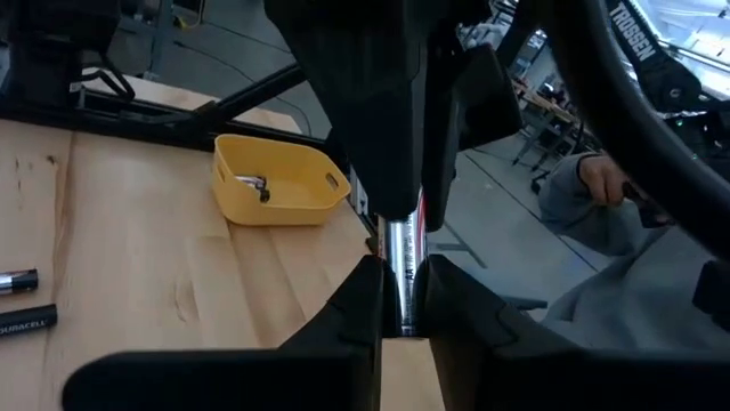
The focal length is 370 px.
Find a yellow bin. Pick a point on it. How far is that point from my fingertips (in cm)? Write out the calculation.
Where the fingertips would meet: at (401, 273), depth ≈ 11.0 cm
Yellow bin: at (308, 186), depth ≈ 51.4 cm
Forward = object depth - fingertip depth = 51.4 - 11.0 = 40.4 cm
Right of the fingertips ≈ -9.2 cm
Down from the fingertips ≈ -5.0 cm
Total distance = sqrt(forward^2 + right^2 + down^2) = sqrt(40.4^2 + (-9.2)^2 + (-5.0)^2) = 41.7 cm
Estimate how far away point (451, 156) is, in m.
0.130
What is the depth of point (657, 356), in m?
0.035
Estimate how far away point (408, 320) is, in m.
0.095
